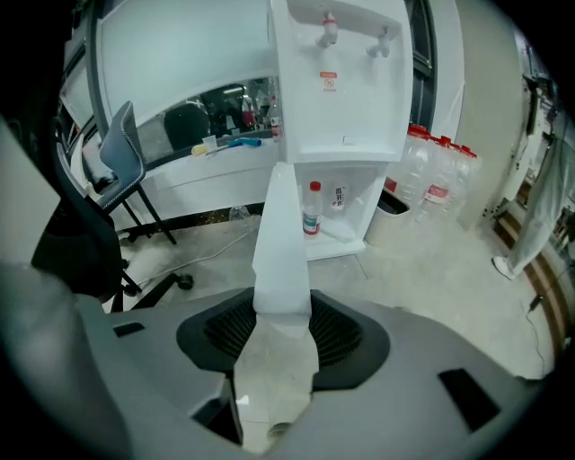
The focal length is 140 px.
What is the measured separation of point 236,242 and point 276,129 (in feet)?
1.88

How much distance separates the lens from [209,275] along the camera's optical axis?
1.684ft

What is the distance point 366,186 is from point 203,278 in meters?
0.71

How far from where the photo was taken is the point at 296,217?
0.449ft

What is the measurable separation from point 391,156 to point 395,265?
17.81 inches

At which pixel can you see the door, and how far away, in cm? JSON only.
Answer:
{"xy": [280, 243], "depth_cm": 12.2}

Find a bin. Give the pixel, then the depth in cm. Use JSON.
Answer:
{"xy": [393, 202], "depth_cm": 52.9}

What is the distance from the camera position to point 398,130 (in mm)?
225

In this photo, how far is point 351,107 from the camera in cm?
21.7

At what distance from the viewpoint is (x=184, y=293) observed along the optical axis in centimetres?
44.8

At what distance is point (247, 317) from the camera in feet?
0.27

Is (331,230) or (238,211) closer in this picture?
(331,230)

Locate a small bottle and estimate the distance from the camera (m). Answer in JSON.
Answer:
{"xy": [312, 209], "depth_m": 0.427}

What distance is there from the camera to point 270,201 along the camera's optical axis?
0.503 feet

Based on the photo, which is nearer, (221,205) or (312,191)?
(312,191)

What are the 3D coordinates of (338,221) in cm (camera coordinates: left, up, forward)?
(-22.0, 1.5, 54.3)

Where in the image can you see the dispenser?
[341, 82]

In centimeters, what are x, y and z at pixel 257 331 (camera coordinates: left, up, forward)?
(8.9, -34.1, 36.2)

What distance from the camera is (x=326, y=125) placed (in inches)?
9.59

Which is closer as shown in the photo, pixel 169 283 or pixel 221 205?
pixel 169 283
